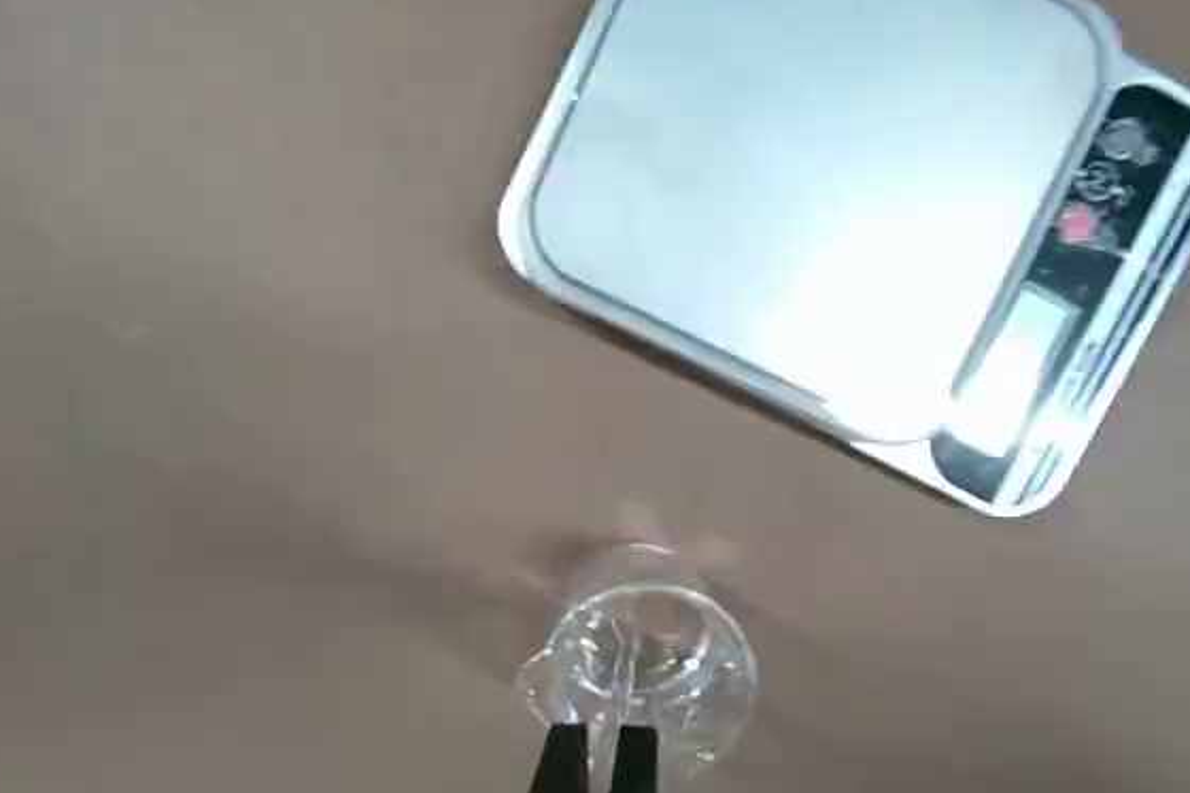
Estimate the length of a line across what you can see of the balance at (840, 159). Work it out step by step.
True size ≈ 20.2 cm
Edges: (582, 30), (1158, 318)
Size in the image = √((1158 − 582)² + (318 − 30)²) = 644 px
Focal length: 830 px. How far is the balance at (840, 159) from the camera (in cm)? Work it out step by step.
Depth = focal length × true size / size in the image = 830 × 20.2 / 644 = 26.0 cm
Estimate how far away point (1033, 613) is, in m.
0.300
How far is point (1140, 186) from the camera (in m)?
0.260
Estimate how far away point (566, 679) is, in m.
0.247
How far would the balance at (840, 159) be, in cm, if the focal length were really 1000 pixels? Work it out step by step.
Depth = focal length × true size / size in the image = 1000 × 20.2 / 644 = 31.4 cm
